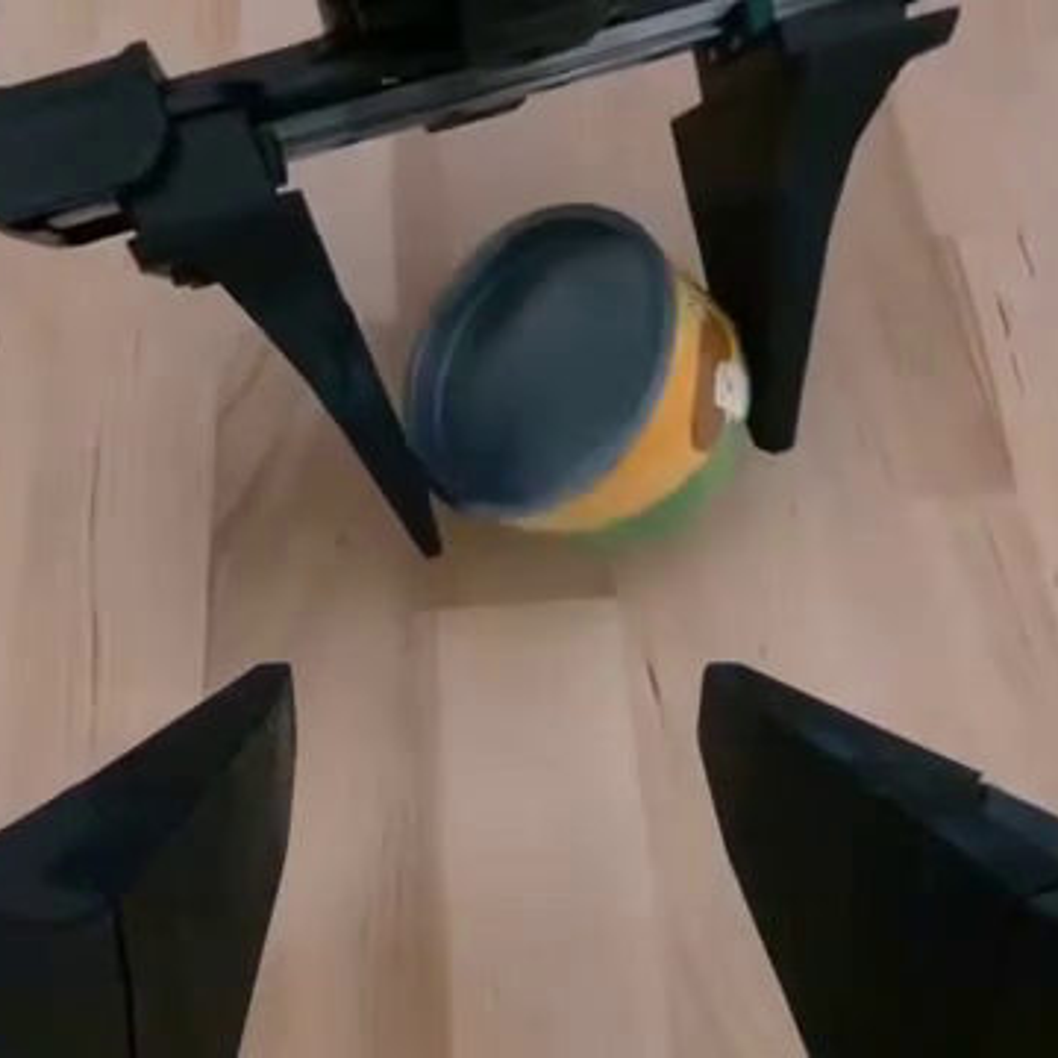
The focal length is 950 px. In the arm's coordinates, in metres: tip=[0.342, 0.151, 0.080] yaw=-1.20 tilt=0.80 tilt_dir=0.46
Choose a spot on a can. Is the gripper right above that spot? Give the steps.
Can: at (577, 371)
Spot straight below the gripper: (514, 819)
Offset right in the picture ~ 0.014 m
Offset up in the picture ~ 0.075 m
Picture right, in the arm's axes = (cos(yaw), sin(yaw)) = (cos(-1.20), sin(-1.20)) = (0.362, -0.932)
Picture up, in the arm's axes = (-sin(yaw), cos(yaw)) = (0.932, 0.362)
Move = offset right * picture right + offset up * picture up = 0.014 * (0.362, -0.932) + 0.075 * (0.932, 0.362) = (0.075, 0.014) m
Goal = tip + move = (0.342, 0.151) + (0.075, 0.014) = (0.417, 0.165) m
Length of the move = sqrt(0.075**2 + 0.014**2) = 0.076 m
Lined up (within 0.02 m)? 0.076 >= 0.02, so no
